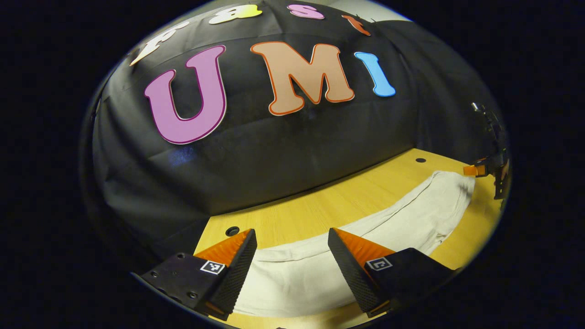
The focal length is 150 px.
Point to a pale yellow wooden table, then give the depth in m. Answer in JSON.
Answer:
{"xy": [320, 208], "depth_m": 0.446}

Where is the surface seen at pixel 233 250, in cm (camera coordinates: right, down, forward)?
(-4.6, 7.4, 9.1)

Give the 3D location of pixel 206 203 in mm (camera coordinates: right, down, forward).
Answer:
(-313, 148, 454)

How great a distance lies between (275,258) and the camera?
0.27 m

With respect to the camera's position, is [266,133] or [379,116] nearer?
[266,133]

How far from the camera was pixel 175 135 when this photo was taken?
31.6 cm

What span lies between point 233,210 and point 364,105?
2.244 ft

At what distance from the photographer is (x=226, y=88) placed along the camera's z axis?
1.013ft

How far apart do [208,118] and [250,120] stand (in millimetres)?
120

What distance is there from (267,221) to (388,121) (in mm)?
661

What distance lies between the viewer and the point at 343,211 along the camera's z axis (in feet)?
1.30

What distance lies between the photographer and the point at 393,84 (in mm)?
451

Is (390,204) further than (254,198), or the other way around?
(254,198)

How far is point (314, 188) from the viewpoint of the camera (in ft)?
1.85

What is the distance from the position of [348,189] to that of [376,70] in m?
0.60

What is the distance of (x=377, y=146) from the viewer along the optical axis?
0.54 m

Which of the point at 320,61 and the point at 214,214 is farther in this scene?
the point at 214,214

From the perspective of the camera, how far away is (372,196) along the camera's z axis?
0.42 meters
